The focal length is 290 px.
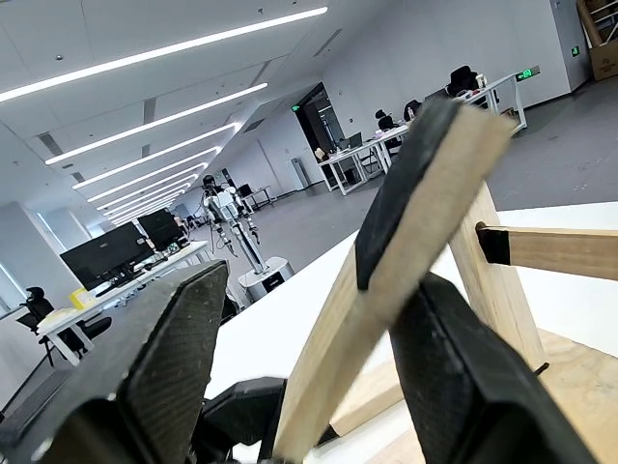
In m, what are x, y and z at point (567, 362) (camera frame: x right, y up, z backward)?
(0.195, -0.082, -0.217)

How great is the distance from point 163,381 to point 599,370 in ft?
0.911

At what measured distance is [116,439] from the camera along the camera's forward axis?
5.2cm

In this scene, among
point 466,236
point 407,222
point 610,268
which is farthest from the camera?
point 466,236

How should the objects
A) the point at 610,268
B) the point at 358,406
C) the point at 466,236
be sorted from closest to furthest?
the point at 610,268 → the point at 466,236 → the point at 358,406

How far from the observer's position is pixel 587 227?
379mm

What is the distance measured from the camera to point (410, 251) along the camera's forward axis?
6.3cm

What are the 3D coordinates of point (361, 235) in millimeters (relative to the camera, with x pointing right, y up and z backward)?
(15, 4, -75)

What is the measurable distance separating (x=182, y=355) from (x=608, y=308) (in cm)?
36.7

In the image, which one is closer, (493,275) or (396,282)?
(396,282)

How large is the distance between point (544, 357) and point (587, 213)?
0.307m

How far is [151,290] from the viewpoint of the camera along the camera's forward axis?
0.074 m

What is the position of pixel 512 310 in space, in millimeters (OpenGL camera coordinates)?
(154, -44, -218)

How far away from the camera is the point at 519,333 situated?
0.715 ft

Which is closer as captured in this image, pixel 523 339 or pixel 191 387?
pixel 191 387

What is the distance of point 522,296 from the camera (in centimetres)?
22.1

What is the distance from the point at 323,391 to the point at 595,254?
0.169m

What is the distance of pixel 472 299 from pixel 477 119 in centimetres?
20.5

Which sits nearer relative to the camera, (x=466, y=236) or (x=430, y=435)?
(x=430, y=435)

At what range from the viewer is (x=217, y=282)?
3.69 inches

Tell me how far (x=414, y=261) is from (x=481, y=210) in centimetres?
19.1

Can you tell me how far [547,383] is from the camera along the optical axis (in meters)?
0.211

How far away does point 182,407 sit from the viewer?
0.223 feet
